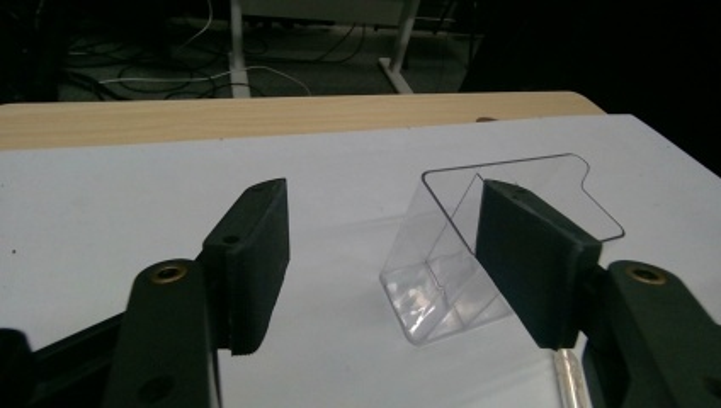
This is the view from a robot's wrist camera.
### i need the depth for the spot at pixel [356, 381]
It's roughly 22.3 cm from the lens.

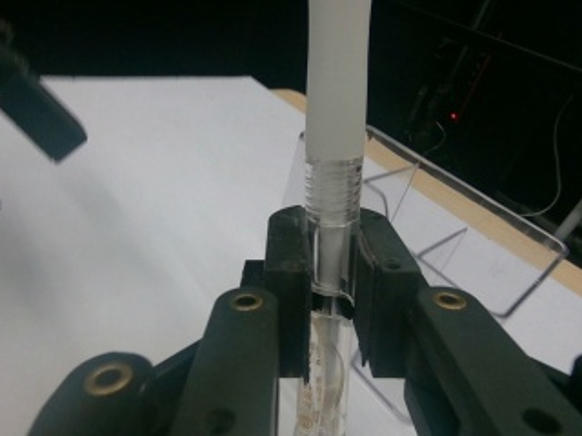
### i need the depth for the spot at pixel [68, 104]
It's roughly 39.1 cm from the lens.

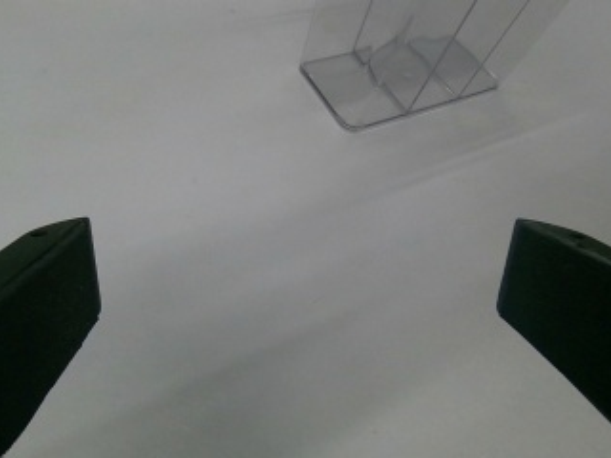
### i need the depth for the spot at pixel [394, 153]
It's roughly 23.4 cm from the lens.

